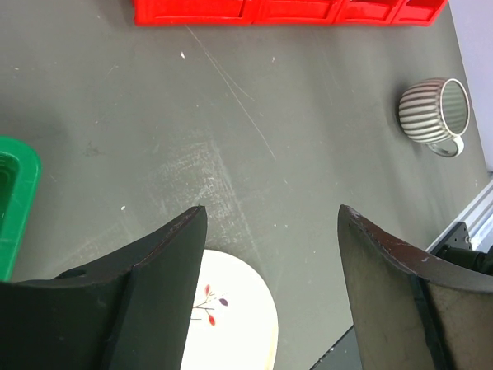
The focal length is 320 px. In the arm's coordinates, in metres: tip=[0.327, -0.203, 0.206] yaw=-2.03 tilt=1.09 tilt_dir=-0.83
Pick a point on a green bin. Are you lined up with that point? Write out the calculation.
Green bin: at (19, 159)
Where the gripper would land if lowered vertically: (160, 210)
Gap right in the image: about -0.105 m
Gap up in the image: about 0.033 m
Image right, in the arm's axes = (cos(yaw), sin(yaw)) = (cos(-2.03), sin(-2.03)) = (-0.443, -0.896)
Image up, in the arm's axes = (-sin(yaw), cos(yaw)) = (0.896, -0.443)
Move = gap right * image right + gap up * image up = -0.105 * (-0.443, -0.896) + 0.033 * (0.896, -0.443) = (0.076, 0.079) m
Target = tip + move = (0.327, -0.203) + (0.076, 0.079) = (0.403, -0.124) m
Length of the move = sqrt(0.076^2 + 0.079^2) = 0.110 m
Lined up (within 0.02 m)? 0.110 >= 0.02, so no
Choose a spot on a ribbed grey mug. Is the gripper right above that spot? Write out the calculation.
Ribbed grey mug: at (434, 110)
Where the gripper would land if lowered vertically: (160, 210)
Gap right in the image: about 0.364 m
Gap up in the image: about 0.140 m
Image right, in the arm's axes = (cos(yaw), sin(yaw)) = (cos(-2.03), sin(-2.03)) = (-0.443, -0.896)
Image up, in the arm's axes = (-sin(yaw), cos(yaw)) = (0.896, -0.443)
Move = gap right * image right + gap up * image up = 0.364 * (-0.443, -0.896) + 0.140 * (0.896, -0.443) = (-0.036, -0.388) m
Target = tip + move = (0.327, -0.203) + (-0.036, -0.388) = (0.291, -0.591) m
Length of the move = sqrt((-0.036)^2 + (-0.388)^2) = 0.390 m
Lined up (within 0.02 m)? 0.390 >= 0.02, so no
